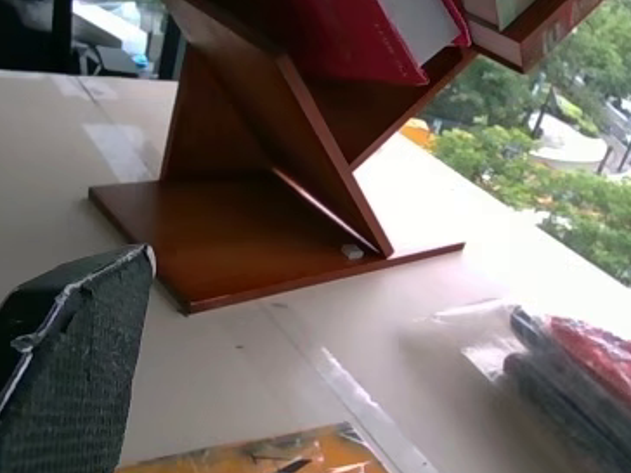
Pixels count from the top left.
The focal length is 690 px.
Okay, how far behind point (59, 350) does point (545, 442) sit? Reply in plain English.
The gap is 13.6 in.
Along the viewing direction, how far away is point (371, 49)? Reply in plain English.
Approximately 15.0 in.
Determine the distance from point (449, 406) to point (458, 298). Reply in plain English.
roughly 5.5 in
Point (458, 298): less than 10 in from camera? Write 1 for yes and 0 for no.
0
Where along the depth axis is point (449, 406), counting from the camera? Reply in plain English.
Looks like 17.0 in.
